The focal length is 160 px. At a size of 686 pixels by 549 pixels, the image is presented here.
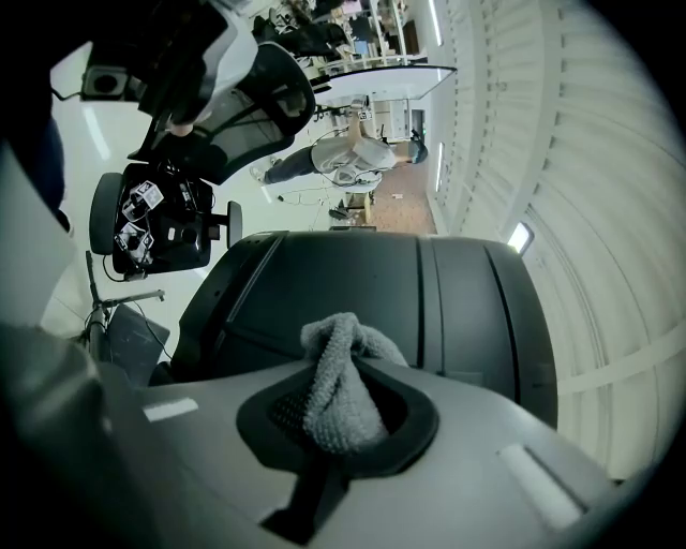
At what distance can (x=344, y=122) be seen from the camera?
3.066 m

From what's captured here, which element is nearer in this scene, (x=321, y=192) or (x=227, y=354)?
(x=227, y=354)

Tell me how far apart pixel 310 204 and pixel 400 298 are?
2793 millimetres

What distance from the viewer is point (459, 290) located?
0.738 feet

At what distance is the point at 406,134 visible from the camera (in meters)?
3.121

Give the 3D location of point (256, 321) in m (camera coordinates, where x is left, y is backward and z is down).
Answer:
(0.149, -0.252, 0.081)

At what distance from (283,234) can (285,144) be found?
48.0 cm

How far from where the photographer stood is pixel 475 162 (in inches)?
80.97

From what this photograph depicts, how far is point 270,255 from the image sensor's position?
0.354 m

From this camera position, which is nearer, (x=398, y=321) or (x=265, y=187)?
(x=398, y=321)

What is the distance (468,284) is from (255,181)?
1.976 metres

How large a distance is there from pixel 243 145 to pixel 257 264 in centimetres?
57.7

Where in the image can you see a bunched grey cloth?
(340, 388)

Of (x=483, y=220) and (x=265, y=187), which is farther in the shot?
(x=483, y=220)

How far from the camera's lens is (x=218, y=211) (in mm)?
1121

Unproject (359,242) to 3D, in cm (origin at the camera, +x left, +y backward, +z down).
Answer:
(-3.2, -32.8, -6.4)

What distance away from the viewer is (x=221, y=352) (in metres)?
0.223

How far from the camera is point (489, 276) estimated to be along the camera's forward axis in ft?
0.765
